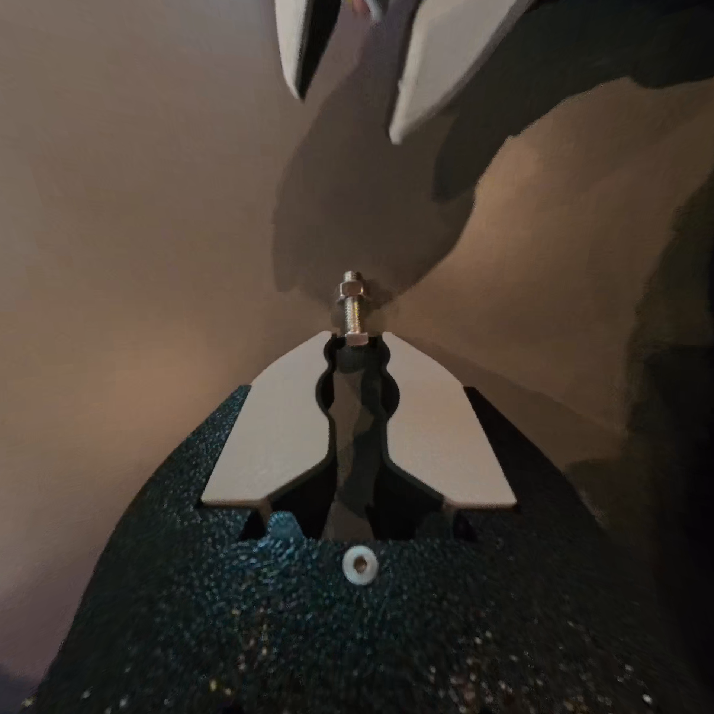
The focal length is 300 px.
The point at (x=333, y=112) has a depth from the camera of 16.6 cm.
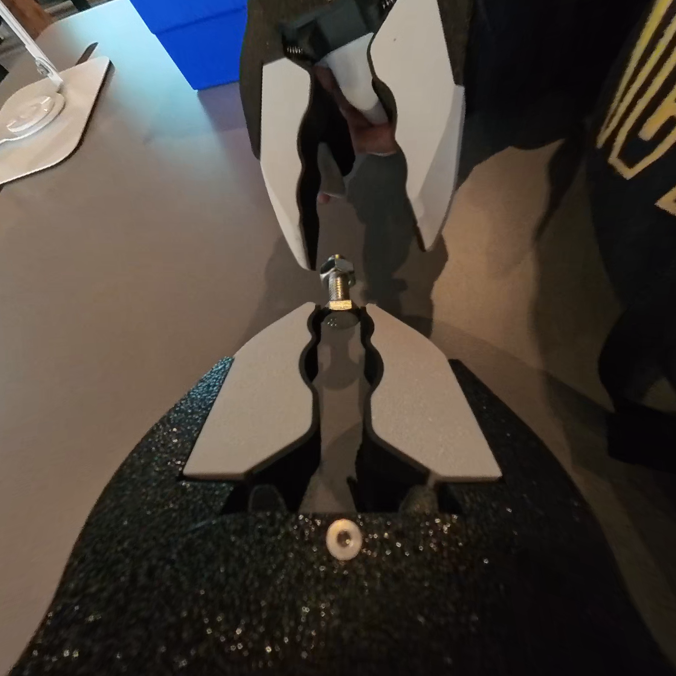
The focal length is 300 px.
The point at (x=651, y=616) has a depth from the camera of 10.3 cm.
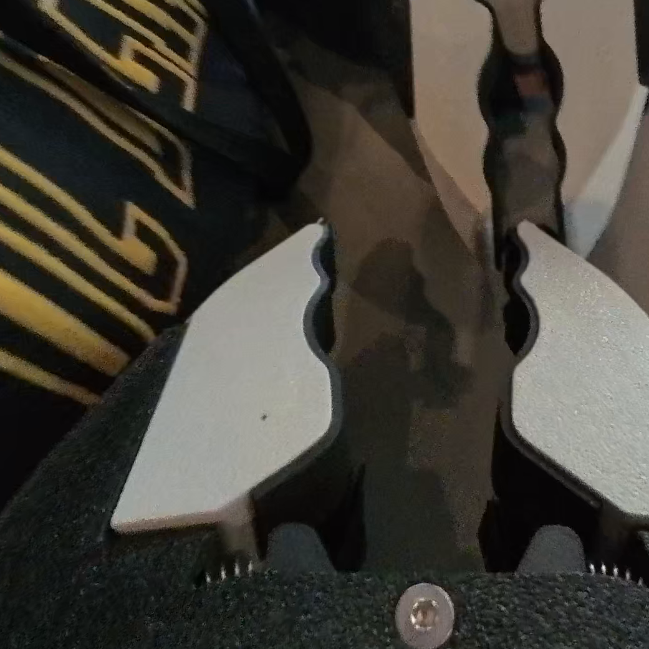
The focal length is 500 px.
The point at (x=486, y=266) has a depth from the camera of 15.2 cm.
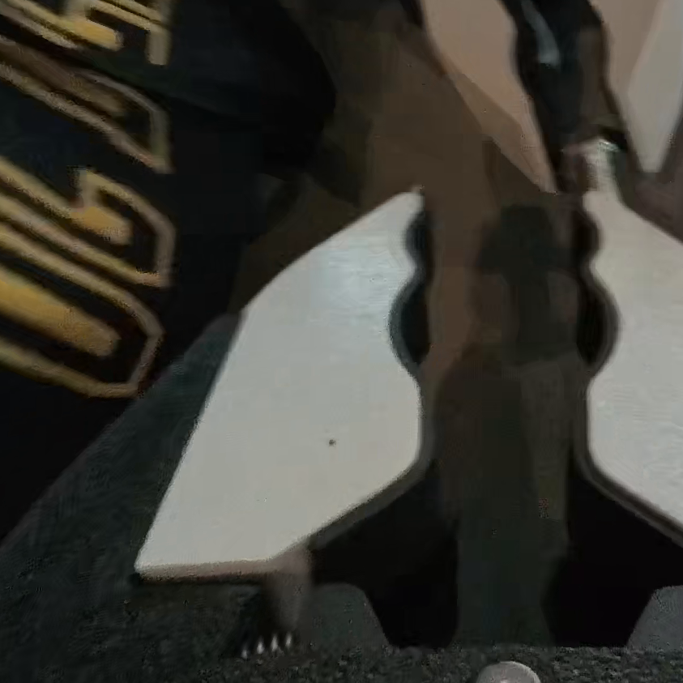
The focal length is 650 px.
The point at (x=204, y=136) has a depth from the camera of 18.1 cm.
